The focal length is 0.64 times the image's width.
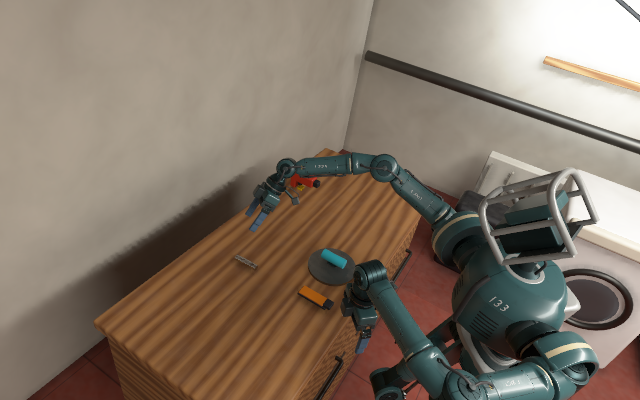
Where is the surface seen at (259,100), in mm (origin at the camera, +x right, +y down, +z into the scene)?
(-346, -570, 2375)

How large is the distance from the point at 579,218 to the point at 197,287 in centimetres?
182.1

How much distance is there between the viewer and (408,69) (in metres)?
3.044

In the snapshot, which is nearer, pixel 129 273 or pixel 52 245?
pixel 52 245

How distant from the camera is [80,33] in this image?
1.335 meters

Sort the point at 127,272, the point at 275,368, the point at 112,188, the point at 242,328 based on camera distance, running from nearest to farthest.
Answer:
the point at 275,368 → the point at 242,328 → the point at 112,188 → the point at 127,272

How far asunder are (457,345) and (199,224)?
1.555 metres

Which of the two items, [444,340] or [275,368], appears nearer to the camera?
[275,368]

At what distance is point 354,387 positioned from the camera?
6.778 feet

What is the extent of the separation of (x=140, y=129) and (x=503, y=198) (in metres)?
1.418

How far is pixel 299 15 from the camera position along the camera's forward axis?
2.361 meters

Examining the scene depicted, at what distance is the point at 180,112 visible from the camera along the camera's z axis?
1872mm

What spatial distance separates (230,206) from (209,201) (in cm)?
23.7

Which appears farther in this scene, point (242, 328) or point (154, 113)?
point (154, 113)

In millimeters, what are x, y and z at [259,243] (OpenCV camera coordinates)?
(-230, 165, 1575)

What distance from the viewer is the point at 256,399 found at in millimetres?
1111

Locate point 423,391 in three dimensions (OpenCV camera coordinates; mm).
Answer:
(525, 971, 2103)

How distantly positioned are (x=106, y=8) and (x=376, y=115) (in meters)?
2.496

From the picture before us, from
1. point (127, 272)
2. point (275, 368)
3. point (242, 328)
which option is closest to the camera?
point (275, 368)

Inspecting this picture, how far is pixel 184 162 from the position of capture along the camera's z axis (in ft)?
6.693

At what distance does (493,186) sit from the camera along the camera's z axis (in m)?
3.039

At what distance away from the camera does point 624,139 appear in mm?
2561

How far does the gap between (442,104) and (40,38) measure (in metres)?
2.685
